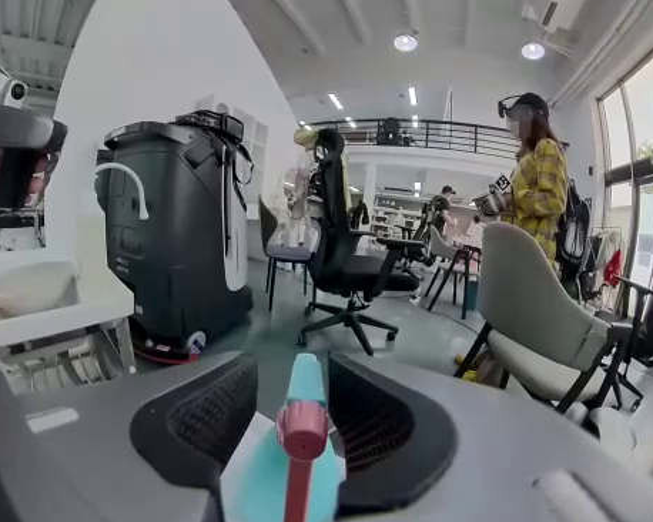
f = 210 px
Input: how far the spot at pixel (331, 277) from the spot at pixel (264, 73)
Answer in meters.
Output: approximately 3.35 m
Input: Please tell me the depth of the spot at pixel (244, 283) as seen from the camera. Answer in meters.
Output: approximately 1.26 m
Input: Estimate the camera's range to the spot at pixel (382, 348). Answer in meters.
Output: approximately 1.35 m
